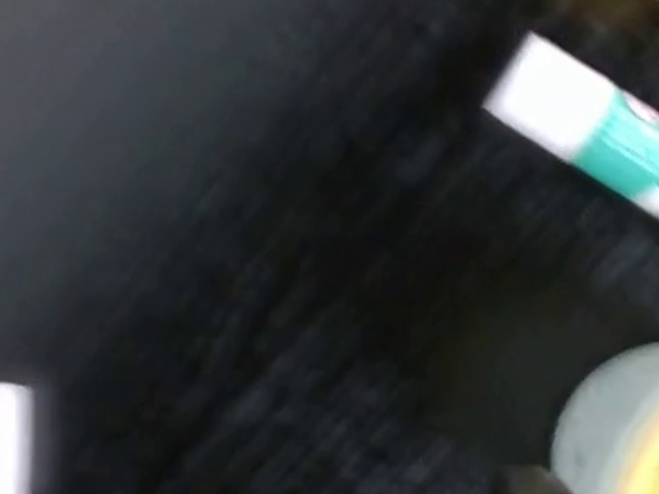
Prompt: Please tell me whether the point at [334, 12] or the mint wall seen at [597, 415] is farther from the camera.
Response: the point at [334, 12]

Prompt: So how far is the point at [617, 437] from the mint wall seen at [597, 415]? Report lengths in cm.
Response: 2 centimeters

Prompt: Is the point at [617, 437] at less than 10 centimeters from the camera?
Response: no

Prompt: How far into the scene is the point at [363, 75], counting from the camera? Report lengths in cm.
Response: 27 centimeters

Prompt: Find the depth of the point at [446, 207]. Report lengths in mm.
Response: 270 millimeters

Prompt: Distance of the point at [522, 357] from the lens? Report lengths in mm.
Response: 267 millimeters

